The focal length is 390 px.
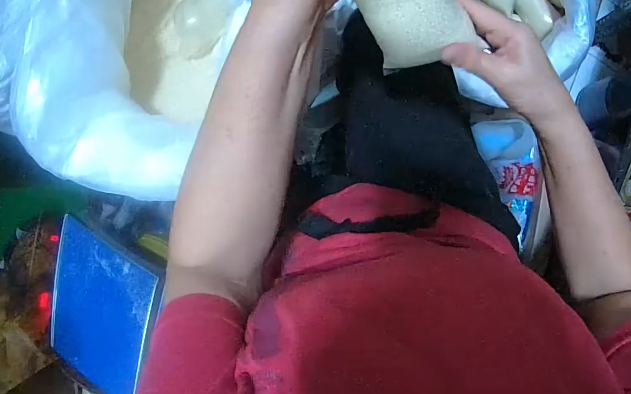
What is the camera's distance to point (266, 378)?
20.2 centimetres

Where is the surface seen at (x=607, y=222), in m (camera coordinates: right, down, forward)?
(0.243, 0.023, 0.255)

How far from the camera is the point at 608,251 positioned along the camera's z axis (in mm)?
253

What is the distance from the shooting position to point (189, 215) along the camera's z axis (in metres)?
0.255

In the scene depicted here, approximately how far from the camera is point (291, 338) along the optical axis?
201mm

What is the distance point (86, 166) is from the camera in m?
0.309

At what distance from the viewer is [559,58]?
45.1 centimetres

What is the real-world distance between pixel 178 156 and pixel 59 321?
577 mm

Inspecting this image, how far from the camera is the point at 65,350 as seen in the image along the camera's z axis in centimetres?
62.0

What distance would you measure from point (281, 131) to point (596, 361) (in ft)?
0.798

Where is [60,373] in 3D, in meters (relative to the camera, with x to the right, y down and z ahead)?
(-0.643, 0.418, 0.714)

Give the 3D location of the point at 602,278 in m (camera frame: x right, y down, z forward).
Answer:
(0.242, 0.072, 0.258)

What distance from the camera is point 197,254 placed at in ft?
0.853

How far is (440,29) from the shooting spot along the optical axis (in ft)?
0.786
